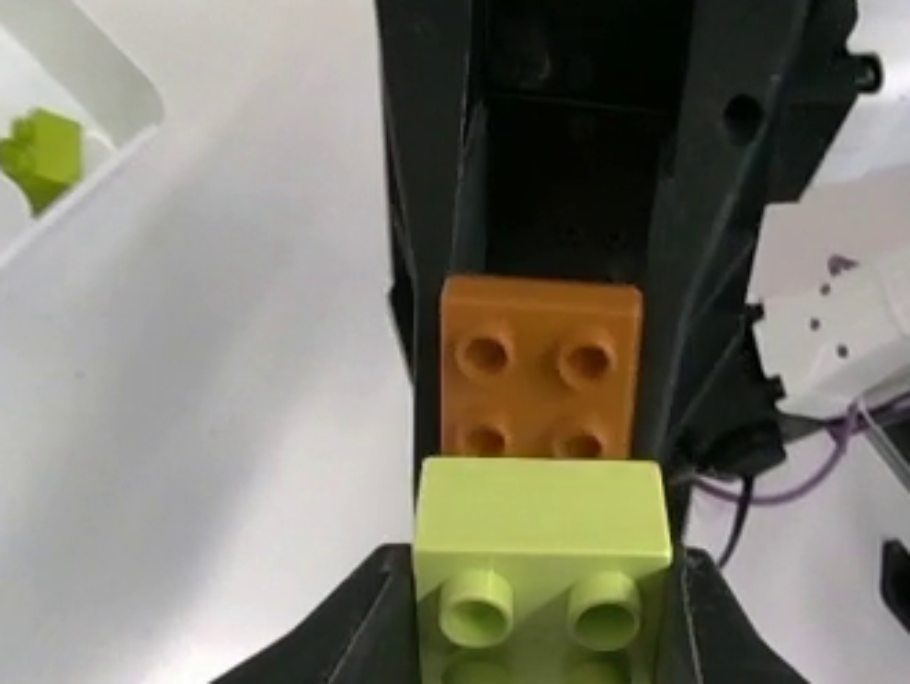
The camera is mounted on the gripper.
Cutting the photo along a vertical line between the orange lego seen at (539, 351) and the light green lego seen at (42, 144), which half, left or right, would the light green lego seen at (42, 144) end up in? left
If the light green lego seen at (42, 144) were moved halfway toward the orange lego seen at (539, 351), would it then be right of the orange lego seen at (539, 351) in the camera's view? no
